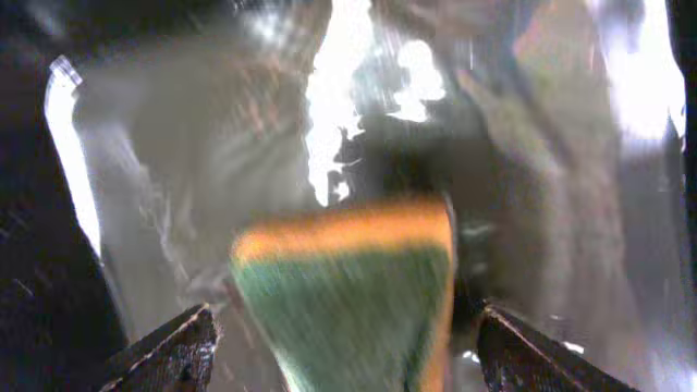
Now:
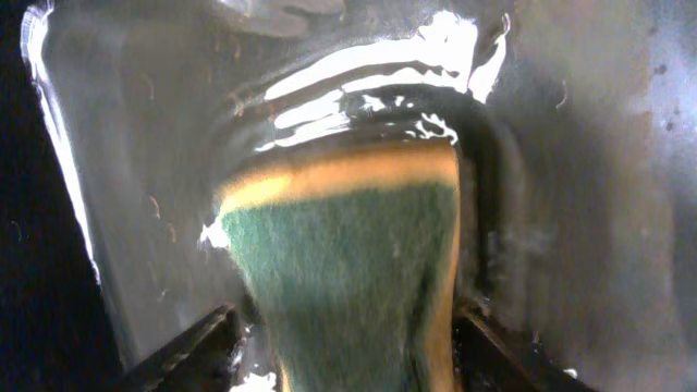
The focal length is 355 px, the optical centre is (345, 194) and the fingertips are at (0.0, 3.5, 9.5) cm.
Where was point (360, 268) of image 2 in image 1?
[363, 325]
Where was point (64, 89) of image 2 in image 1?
[90, 148]
